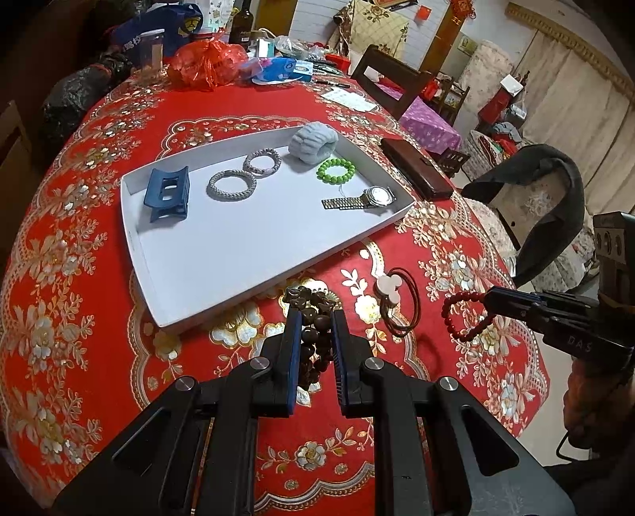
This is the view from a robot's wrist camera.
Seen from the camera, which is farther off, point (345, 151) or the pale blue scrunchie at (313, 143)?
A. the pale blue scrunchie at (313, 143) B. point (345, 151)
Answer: B
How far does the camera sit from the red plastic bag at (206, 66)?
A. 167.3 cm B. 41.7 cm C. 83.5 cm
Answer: B
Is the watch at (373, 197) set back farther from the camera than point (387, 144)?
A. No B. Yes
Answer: A
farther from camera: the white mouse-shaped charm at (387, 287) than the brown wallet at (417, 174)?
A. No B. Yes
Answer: A
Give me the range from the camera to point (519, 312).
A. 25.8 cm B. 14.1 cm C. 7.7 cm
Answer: B
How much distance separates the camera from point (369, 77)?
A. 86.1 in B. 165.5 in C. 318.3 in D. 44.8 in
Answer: A
